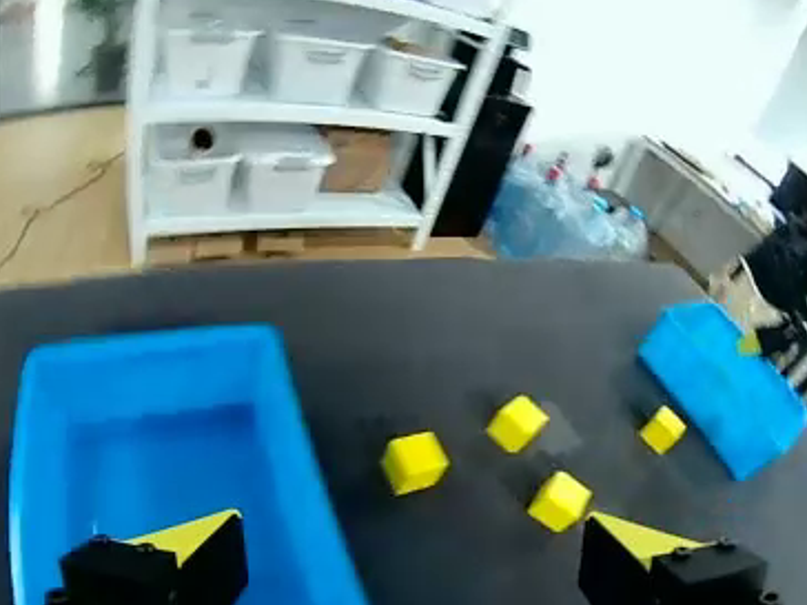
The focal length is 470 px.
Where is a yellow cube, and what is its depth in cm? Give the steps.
Position in the image: (413, 462)
Opposite edges: (386, 471), (443, 452)
Apparent span = sqrt((443 - 386)^2 + (471 - 452)^2) = 60 px
Actual span ≈ 4.2 cm
Depth = focal length * actual span / apparent span = 470 * 4.2 / 60 = 32.9 cm
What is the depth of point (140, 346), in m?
0.26
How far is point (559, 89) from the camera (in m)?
2.20
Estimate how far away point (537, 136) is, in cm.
238.4
